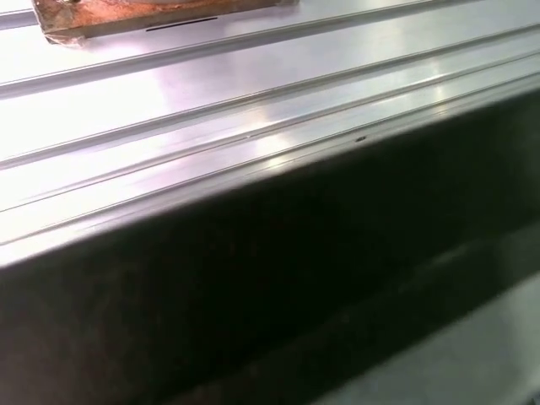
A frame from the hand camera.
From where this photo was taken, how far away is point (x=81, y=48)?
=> 7.2 inches.
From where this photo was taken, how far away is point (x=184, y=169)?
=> 7.3 inches.
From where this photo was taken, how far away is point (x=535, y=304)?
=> 8.2 inches.
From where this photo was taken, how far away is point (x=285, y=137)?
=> 8.0 inches.
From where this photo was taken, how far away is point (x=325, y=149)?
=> 8.2 inches.
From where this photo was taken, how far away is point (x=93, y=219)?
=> 6.7 inches.
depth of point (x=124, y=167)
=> 7.1 inches.
